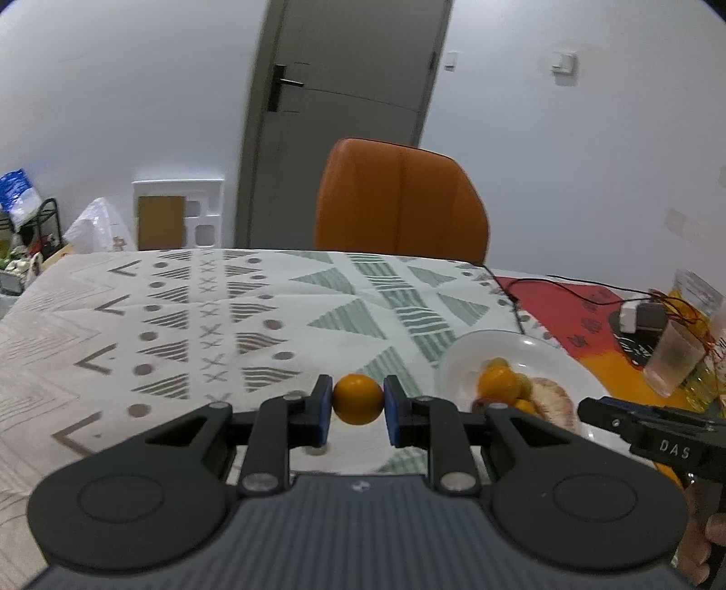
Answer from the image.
Q: Compute the depth of point <174, 432> in camera coordinates. Report lengths in centimeters.
A: Roughly 7.6 centimeters from the viewpoint.
Q: depth from camera for point <217, 439>
Report lengths in centimeters.
A: I'd say 7.7 centimeters.
Q: Tell me the distance from the viewpoint to point <473, 403>. Report lengths in centimeters.
A: I'd estimate 27.3 centimeters.
Q: Could you estimate how far point <84, 373> is from the camera? Report lengths in centimeters.
A: That's 21.3 centimeters.
Q: Work out which of point <289, 56> and point <556, 385> is closer to the camera.
A: Looks like point <556, 385>.
Q: What's the z-distance of point <427, 22> from the camera? Report lengths in centimeters.
A: Roughly 127.8 centimeters.
Q: Not the pixel distance, the real one: how far is point <427, 22> from point <217, 439>? Report lengths in centimeters.
A: Close to 195.6 centimeters.
